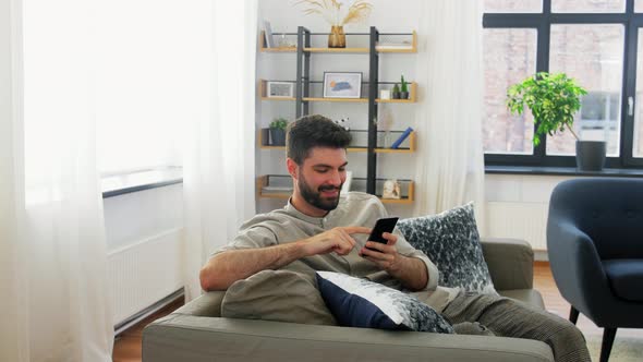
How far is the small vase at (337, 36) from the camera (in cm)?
575.4
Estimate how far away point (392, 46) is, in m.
5.695
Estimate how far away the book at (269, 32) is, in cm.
577.0
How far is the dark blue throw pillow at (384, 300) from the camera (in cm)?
189.2
